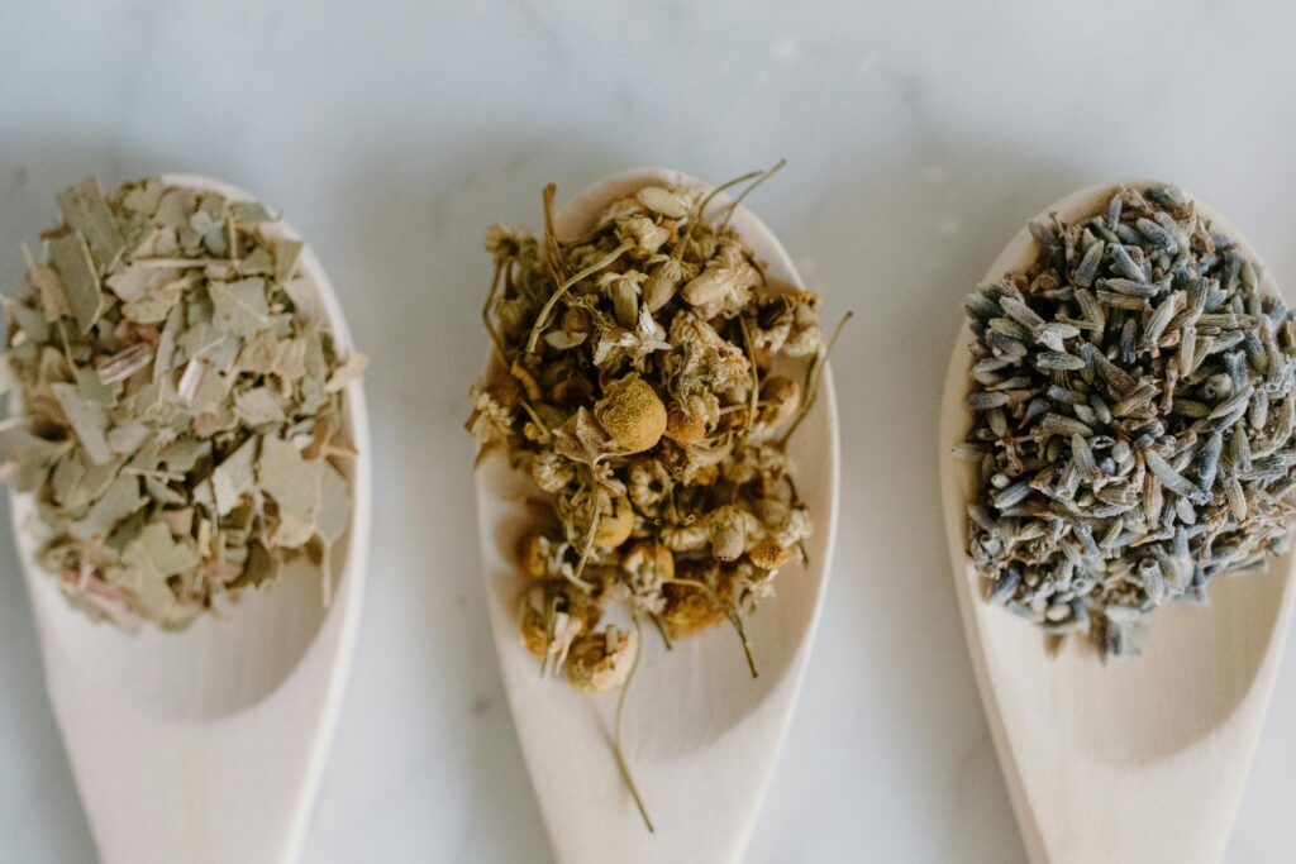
**What depth does the camera see the chamomile stem seen at x=616, y=731 at?**
Approximately 17.6 centimeters

**What depth does the camera see the spot at pixel x=113, y=696 at?**
Approximately 18.0 centimeters

**Estimate the camera's range to the spot at pixel x=1048, y=162.**
Approximately 18.7 centimeters

**What distance is the spot at pixel x=310, y=559 from the camera at?**
Approximately 18.0 centimeters

**Kindly provide the distance between the spot at pixel x=310, y=559 and the chamomile stem seen at x=616, y=731.**
Approximately 5.1 centimeters

**What's the distance to the spot at pixel x=914, y=395 from the camera position?**
Approximately 18.6 centimeters

**In three-dimensional space, how far apart are the spot at pixel x=914, y=395 and the spot at pixel x=113, y=696?**
Approximately 12.7 centimeters

